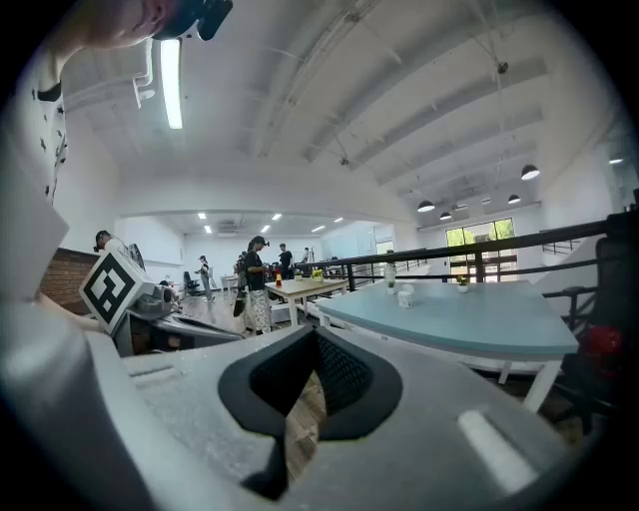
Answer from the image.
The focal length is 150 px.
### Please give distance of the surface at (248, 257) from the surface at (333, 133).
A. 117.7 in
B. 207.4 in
A

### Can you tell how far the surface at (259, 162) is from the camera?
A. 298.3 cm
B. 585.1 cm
A

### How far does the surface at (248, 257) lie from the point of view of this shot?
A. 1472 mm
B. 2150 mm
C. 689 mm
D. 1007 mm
B

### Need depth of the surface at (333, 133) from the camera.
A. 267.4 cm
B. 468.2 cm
A

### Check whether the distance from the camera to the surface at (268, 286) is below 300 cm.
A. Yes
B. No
A

